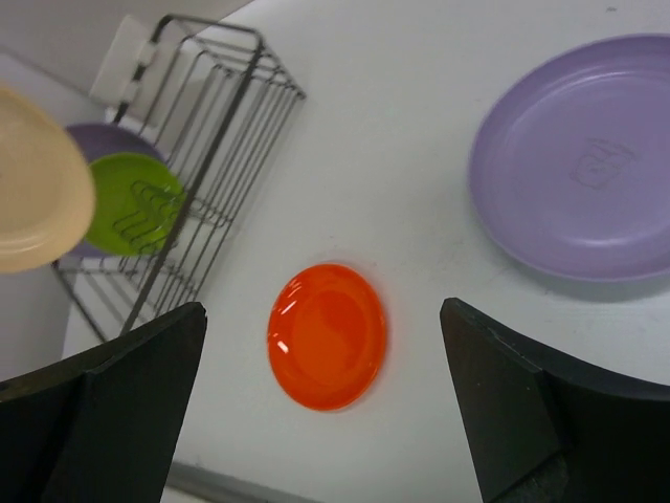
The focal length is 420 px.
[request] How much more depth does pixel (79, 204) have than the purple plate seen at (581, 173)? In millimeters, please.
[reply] 54 millimetres
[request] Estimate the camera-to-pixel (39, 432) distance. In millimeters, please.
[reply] 67 millimetres
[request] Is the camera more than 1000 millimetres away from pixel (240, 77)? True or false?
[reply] False
